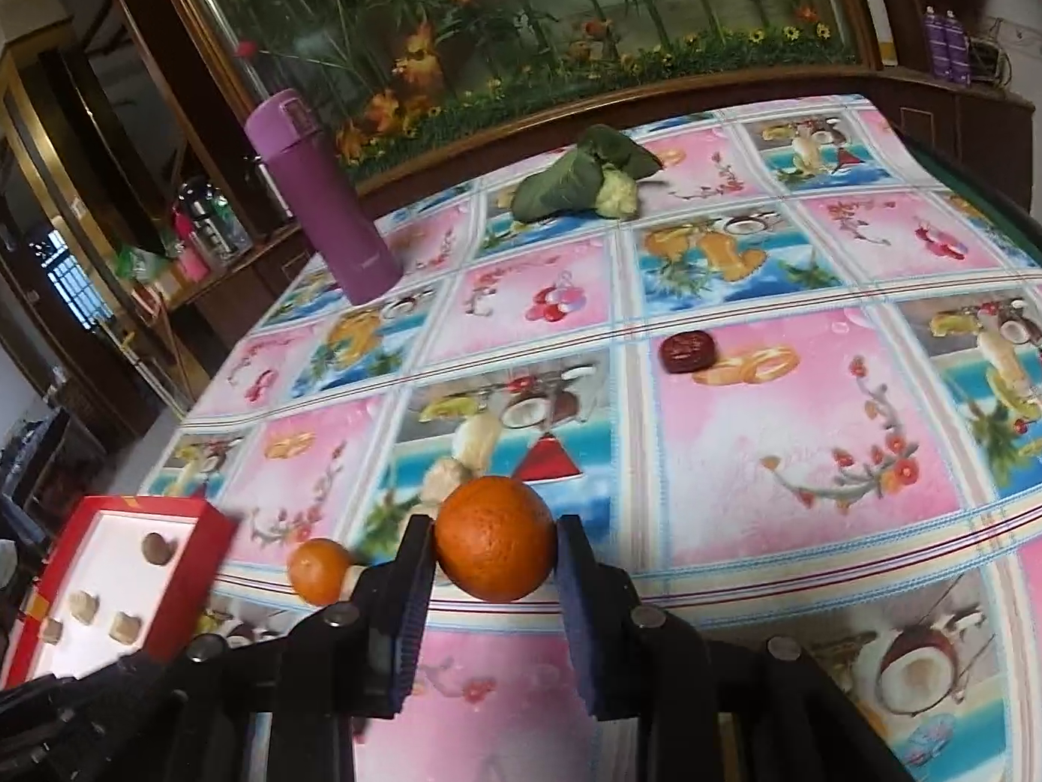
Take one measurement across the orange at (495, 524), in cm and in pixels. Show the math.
Real span ≈ 3.3 cm
Endpoints: (495, 476), (495, 602)
Span in pixels = 602 − 476 = 126 px
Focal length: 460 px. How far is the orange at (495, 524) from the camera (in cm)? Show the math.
Depth = focal length × real span / span in pixels = 460 × 3.3 / 126 = 12.0 cm
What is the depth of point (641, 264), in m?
0.289
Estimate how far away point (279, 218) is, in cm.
145.3
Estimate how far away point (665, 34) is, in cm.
82.7
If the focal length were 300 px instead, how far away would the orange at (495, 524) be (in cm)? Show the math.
Depth = focal length × real span / span in pixels = 300 × 3.3 / 126 = 7.9 cm
